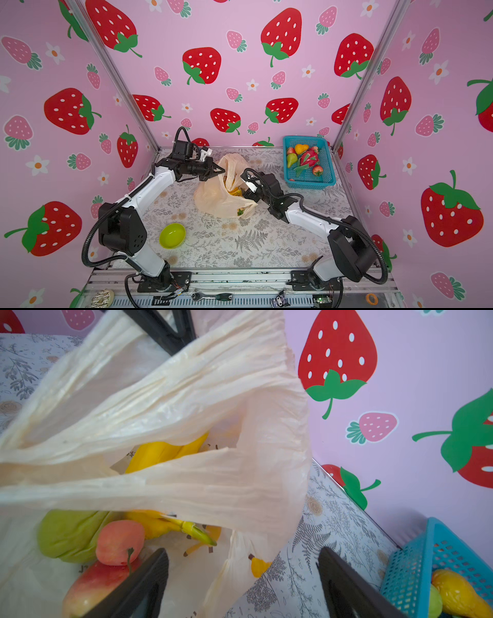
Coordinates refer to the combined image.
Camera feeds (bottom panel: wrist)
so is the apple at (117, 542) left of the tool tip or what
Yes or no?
Yes.
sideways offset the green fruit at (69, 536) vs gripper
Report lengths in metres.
left 0.16
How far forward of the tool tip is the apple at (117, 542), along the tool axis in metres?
0.05
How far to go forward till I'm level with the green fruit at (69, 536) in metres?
0.06
